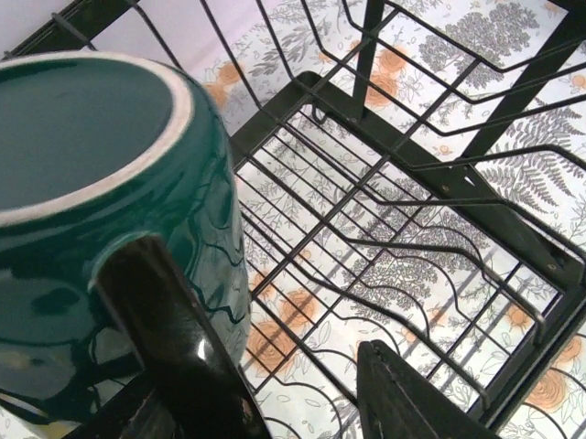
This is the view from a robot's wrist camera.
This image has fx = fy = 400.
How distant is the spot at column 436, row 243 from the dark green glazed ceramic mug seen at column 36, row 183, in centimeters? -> about 34.4 cm
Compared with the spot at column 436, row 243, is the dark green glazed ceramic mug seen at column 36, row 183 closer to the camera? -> yep
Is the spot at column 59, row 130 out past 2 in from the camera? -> yep
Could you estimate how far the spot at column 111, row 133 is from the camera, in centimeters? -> about 8.5 cm
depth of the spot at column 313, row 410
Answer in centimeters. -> about 33.2 cm
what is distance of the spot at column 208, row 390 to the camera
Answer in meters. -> about 0.068 m
